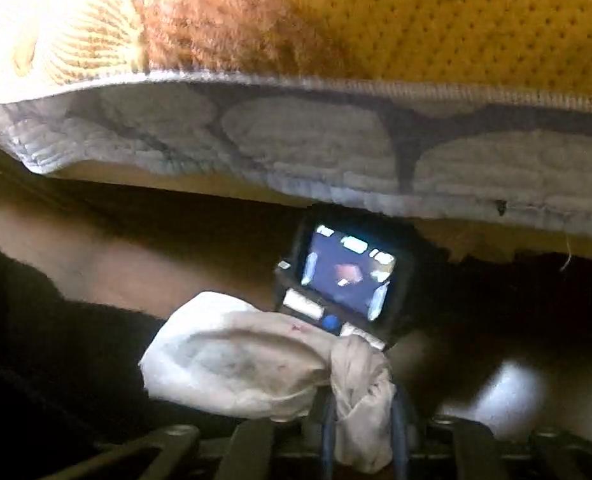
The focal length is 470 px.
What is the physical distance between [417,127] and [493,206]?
54 millimetres

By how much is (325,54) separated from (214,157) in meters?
0.16

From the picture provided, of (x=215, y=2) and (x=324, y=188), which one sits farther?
(x=324, y=188)

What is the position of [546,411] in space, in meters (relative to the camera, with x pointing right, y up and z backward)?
(0.226, -0.155, -0.368)

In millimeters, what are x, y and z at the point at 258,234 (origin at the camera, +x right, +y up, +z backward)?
(-51, 8, -631)

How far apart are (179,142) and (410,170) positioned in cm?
16.4

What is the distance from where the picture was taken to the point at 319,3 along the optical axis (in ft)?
0.47

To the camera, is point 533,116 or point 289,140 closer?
point 533,116

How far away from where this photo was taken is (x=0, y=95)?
34.5cm

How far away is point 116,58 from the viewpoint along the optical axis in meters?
0.23

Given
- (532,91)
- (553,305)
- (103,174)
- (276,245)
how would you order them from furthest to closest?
1. (276,245)
2. (103,174)
3. (553,305)
4. (532,91)

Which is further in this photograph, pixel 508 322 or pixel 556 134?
pixel 508 322

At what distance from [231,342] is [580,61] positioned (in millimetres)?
137

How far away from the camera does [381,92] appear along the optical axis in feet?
0.52

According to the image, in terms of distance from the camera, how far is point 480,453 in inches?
2.96

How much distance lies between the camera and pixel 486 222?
0.21m

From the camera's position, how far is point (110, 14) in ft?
0.69

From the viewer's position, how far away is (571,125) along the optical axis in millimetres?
133

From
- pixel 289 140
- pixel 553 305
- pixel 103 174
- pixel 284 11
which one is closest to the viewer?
pixel 284 11

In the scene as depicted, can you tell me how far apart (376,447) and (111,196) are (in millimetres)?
874

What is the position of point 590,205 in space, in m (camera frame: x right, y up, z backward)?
(0.115, 0.016, -0.161)

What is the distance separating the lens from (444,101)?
150 millimetres

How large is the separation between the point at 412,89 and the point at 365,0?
35 millimetres
